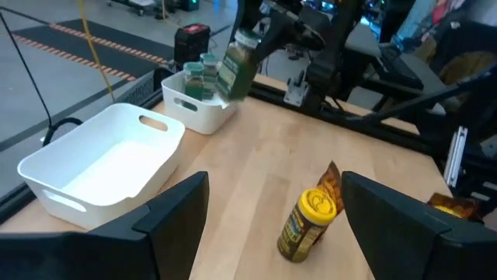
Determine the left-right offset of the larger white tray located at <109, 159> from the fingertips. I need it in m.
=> 0.256 meters left
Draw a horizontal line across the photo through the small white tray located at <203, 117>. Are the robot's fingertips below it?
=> Yes
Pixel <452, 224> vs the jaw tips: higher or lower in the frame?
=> Lower
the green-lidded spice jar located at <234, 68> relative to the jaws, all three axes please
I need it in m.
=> 0.034 meters left; 0.031 meters up; 0.280 meters forward
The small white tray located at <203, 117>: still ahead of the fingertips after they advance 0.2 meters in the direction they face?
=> Yes
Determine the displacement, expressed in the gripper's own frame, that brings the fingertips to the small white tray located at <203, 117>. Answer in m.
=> 0.108 meters left; 0.073 meters down; 0.410 meters forward
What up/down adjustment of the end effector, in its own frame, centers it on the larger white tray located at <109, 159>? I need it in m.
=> 0.120 meters down
